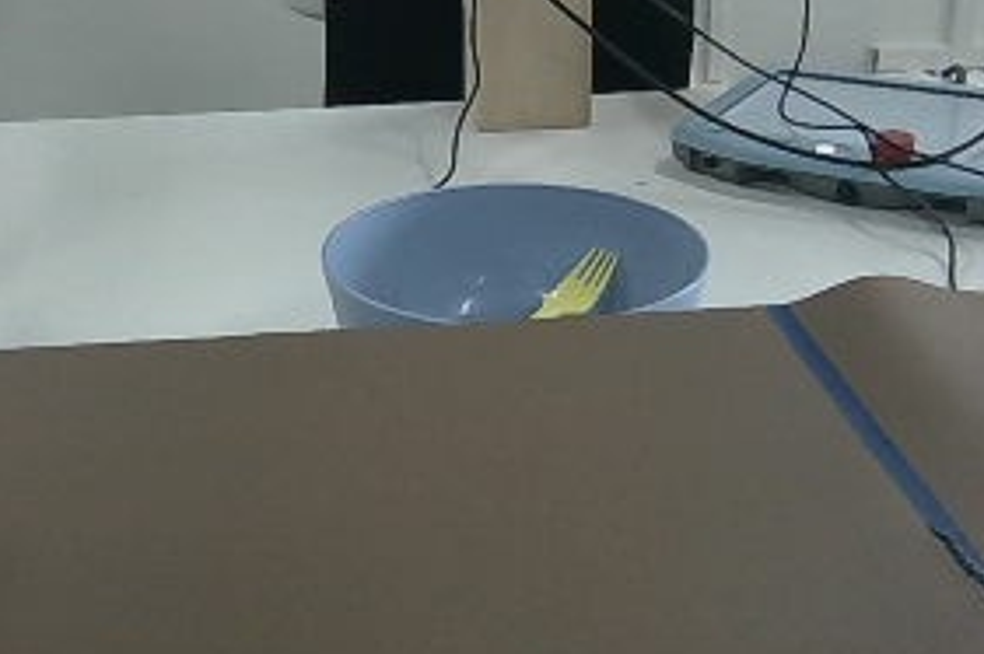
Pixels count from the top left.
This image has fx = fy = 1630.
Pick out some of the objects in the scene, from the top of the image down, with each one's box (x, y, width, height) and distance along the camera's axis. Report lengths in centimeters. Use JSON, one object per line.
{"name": "blue bowl", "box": [322, 185, 385, 144], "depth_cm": 89.5}
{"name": "yellow fork", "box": [532, 248, 88, 70], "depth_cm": 87.6}

